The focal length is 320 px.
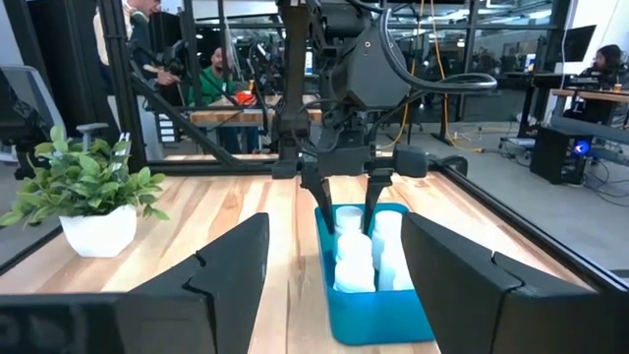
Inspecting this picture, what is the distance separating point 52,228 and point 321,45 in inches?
19.58

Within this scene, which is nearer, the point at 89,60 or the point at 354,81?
the point at 354,81

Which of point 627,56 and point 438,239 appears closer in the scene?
point 438,239

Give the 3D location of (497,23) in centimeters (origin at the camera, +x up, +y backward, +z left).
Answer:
(217.3, -451.2, -264.6)

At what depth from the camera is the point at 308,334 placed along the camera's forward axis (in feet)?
1.03

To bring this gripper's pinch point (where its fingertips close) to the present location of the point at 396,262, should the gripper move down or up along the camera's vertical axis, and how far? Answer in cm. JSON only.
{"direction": "down", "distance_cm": 6.8}

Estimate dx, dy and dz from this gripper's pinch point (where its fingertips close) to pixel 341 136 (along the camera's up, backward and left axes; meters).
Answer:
(0.061, -0.237, -0.021)

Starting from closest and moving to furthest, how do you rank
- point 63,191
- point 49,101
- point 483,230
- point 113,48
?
1. point 63,191
2. point 483,230
3. point 113,48
4. point 49,101

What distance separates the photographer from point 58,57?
9.699 feet

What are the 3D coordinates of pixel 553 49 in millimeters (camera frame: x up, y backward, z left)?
(1570, -3945, -3018)

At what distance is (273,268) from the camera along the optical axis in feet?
1.36

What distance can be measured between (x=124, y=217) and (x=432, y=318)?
0.46 meters

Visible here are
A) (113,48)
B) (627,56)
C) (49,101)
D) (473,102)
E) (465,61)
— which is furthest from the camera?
(473,102)

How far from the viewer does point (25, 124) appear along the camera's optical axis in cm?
69.9

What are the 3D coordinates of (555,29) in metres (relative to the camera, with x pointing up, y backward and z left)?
(1.910, -4.122, -3.178)

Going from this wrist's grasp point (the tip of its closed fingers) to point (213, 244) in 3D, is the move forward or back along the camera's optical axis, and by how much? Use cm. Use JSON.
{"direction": "back", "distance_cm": 3.0}

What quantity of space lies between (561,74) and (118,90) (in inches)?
169.49

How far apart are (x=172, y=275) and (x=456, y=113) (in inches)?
236.85

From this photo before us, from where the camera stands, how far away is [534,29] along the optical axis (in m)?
4.46

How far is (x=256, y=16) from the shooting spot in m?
4.41

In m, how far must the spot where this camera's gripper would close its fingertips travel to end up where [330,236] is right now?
0.34

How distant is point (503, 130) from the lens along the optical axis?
16.855 ft

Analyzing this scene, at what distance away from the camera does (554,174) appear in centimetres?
308.6

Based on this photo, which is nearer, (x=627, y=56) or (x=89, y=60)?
(x=89, y=60)

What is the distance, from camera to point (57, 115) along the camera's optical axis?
2067mm

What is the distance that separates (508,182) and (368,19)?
3.41m

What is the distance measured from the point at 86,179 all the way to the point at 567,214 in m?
3.11
